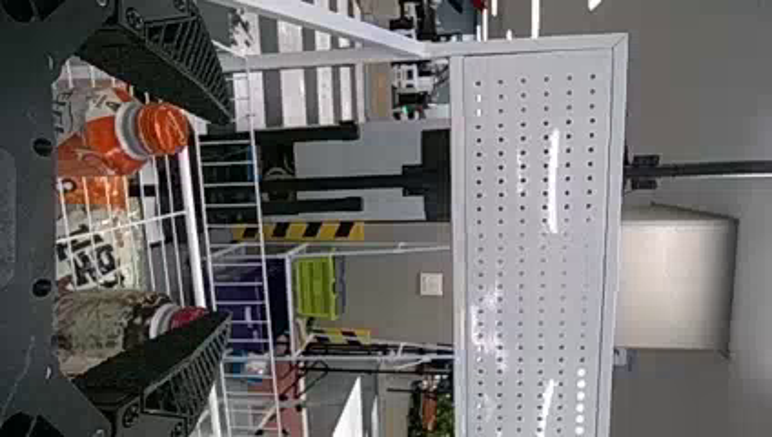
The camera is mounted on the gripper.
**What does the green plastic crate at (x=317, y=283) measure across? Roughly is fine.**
I'd say 0.23m.

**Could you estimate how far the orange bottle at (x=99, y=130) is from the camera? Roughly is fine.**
Roughly 0.26m.

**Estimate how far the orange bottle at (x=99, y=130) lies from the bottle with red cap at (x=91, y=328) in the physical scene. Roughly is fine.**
Around 0.15m.

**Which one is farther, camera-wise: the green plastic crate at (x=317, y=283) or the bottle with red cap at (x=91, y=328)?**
The green plastic crate is more distant.

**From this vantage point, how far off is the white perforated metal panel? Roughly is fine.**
The camera is 0.45m from the white perforated metal panel.

